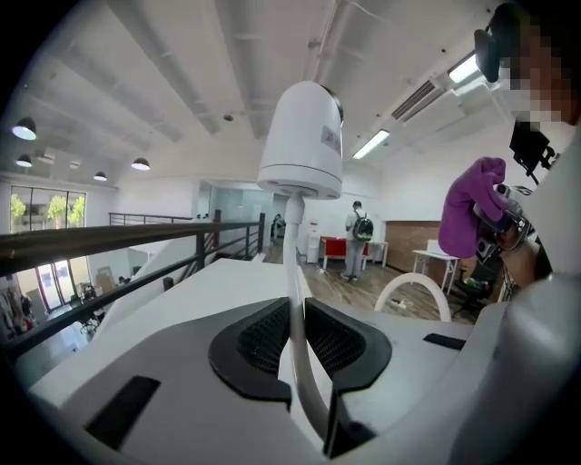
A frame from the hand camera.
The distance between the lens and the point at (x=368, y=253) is 348 centimeters.
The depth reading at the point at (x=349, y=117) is 249 centimeters.
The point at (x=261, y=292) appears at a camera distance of 63 centimeters.
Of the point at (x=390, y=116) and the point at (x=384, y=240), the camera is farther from the point at (x=384, y=240).
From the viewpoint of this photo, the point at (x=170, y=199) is 385 centimeters away.
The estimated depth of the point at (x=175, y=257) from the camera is 208 centimeters.
